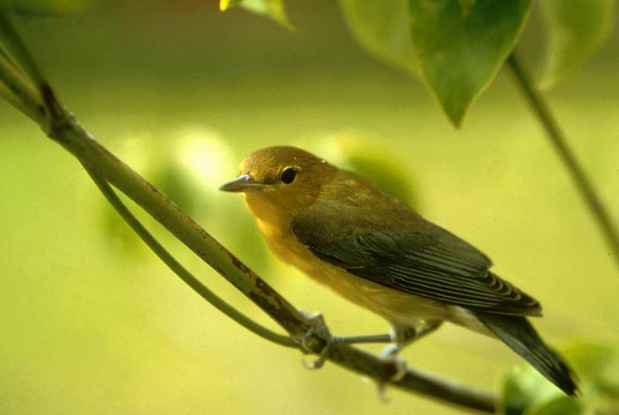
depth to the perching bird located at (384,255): 35.9 cm
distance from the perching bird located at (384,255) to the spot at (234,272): 10.1 cm
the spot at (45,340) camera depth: 47.1 cm
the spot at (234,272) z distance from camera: 26.6 cm
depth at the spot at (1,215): 44.6 cm
